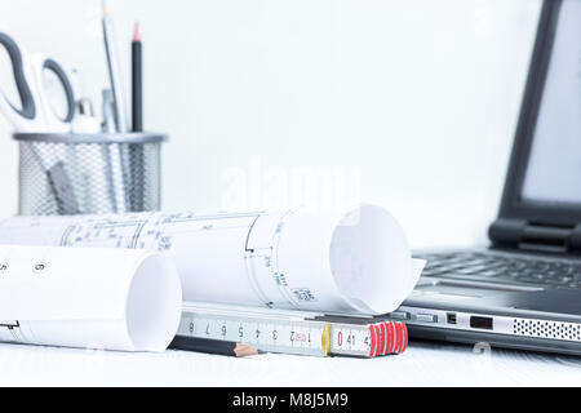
The segment joining the mesh pencil holder at [89, 173] and the scissors handle at [65, 87] has a length of 68 mm.
The pencil at [137, 81] sits 1031 mm from the camera.
In this image, the depth of the folding ruler at [296, 332] is roughly 789 mm.
Measured from the camera, the farther of the scissors handle at [65, 87] and the spot at [415, 235] is the spot at [415, 235].
Measured from the camera, the farther of the spot at [387, 165] and the mesh pencil holder at [89, 173] is the spot at [387, 165].
Measured point to point, the folding ruler at [296, 332] and the pencil at [137, 81] are 306 mm apart.
Looking through the camera, the spot at [169, 13] is about 1117 mm away.
